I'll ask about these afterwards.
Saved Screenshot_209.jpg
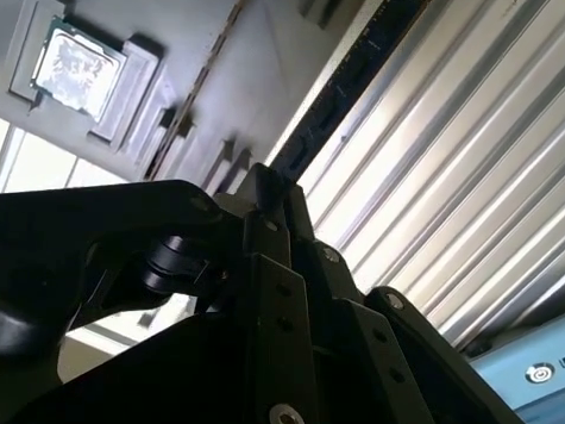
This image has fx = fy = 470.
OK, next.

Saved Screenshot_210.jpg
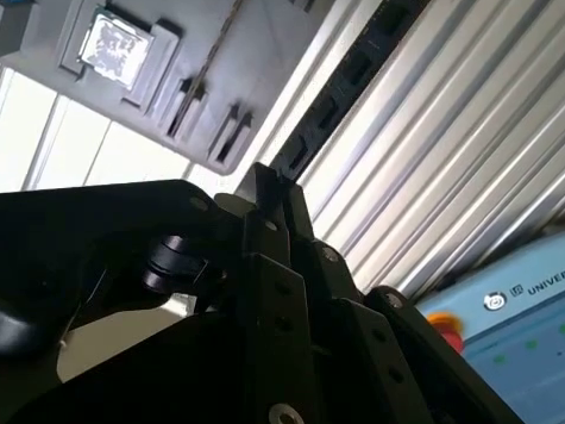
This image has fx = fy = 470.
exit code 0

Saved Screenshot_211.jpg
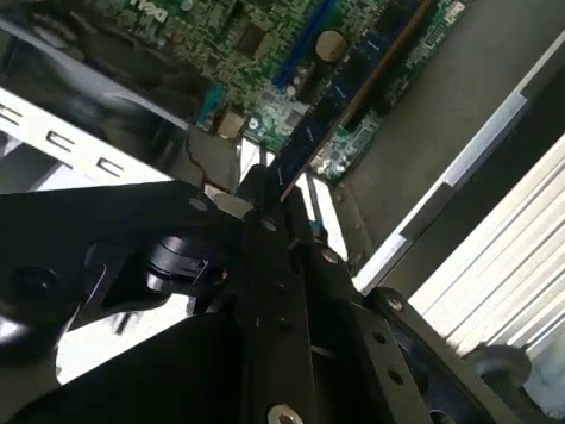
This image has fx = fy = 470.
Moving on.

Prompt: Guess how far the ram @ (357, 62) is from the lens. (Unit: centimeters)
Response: Approximately 14.3 cm.

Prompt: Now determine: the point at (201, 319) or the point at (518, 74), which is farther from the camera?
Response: The point at (518, 74), it's more distant.

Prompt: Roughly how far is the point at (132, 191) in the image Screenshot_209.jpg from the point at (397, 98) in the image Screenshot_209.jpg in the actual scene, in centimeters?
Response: Close to 18.7 cm.

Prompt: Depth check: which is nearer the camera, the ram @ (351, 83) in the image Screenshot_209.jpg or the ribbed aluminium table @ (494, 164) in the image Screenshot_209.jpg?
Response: The ram sits closer.

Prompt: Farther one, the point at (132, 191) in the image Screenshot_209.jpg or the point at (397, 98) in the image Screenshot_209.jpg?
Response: That would be the point at (397, 98) in the image Screenshot_209.jpg.

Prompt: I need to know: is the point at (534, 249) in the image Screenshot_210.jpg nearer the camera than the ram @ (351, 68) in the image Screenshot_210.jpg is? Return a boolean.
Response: False

